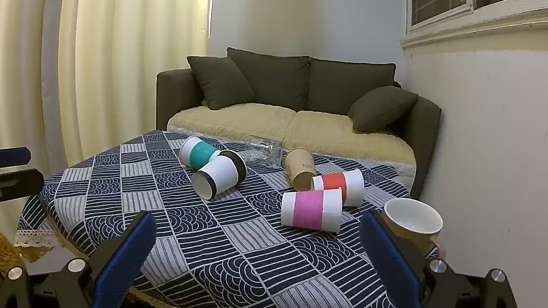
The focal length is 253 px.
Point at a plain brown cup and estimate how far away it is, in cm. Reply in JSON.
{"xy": [298, 168], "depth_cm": 50.2}
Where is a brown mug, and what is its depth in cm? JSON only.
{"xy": [415, 221], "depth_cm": 33.1}
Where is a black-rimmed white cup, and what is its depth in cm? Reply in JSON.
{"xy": [220, 176], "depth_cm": 45.4}
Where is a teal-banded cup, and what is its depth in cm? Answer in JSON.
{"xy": [199, 151], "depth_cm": 54.4}
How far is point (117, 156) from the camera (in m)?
0.601
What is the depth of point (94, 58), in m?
0.944
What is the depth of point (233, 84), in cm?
137.1
